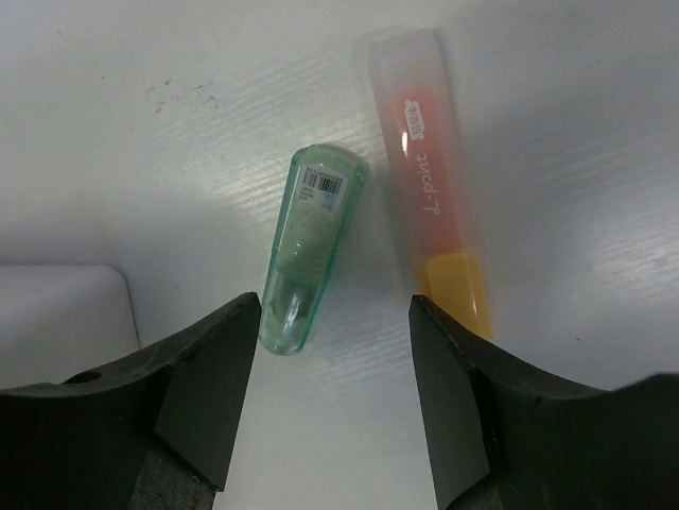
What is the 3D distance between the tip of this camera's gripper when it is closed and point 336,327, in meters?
0.029

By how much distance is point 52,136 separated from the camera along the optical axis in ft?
0.557

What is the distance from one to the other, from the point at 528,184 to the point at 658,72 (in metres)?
0.052

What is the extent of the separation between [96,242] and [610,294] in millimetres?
212

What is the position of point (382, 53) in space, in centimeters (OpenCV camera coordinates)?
(1.2, -6.8, 14.2)

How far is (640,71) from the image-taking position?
13.4cm

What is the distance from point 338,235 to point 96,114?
10.9 cm

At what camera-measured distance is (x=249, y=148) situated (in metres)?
0.159

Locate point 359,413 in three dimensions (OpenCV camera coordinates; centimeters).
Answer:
(0.5, 7.2, 18.6)

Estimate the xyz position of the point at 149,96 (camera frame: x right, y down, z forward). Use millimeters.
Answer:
(-77, -60, 159)

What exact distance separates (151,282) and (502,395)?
0.533ft

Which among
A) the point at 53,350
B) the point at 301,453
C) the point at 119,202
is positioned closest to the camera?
the point at 53,350

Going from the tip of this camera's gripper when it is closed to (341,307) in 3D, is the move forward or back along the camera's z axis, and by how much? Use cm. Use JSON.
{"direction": "forward", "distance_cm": 2.3}

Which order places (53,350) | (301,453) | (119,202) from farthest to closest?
1. (301,453)
2. (119,202)
3. (53,350)

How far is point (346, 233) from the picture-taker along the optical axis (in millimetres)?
162

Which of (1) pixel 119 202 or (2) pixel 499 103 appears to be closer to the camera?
(2) pixel 499 103

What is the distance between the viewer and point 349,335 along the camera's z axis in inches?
6.90

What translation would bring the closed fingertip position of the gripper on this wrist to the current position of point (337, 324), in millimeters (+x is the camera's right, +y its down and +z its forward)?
(1, 11, 26)

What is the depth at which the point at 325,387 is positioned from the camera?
0.604 ft

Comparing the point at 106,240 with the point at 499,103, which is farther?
the point at 106,240

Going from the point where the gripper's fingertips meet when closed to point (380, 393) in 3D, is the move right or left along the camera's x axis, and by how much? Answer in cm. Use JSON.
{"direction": "right", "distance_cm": 2.0}

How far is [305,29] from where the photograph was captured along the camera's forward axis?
14.5 centimetres

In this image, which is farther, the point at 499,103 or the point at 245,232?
the point at 245,232

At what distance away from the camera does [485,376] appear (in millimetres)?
76

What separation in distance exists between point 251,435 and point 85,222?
12.2 cm

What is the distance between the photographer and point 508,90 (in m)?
0.141

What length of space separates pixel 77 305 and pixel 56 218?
0.052m
